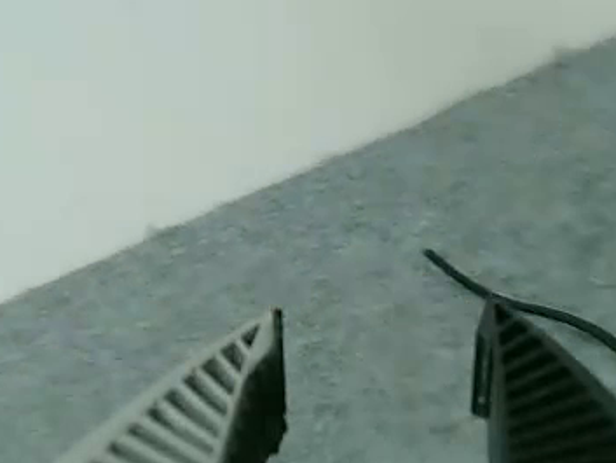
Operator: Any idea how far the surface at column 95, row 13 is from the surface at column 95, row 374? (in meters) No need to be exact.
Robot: around 0.19 meters
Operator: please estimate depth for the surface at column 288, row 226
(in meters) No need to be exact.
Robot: around 0.47 meters
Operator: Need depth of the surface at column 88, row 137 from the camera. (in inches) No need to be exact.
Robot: around 18 inches
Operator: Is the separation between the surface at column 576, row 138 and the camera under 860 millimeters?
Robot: yes
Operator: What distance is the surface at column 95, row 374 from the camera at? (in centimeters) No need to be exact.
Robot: around 40 centimeters
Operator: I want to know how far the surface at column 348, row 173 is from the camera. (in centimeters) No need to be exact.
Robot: around 50 centimeters
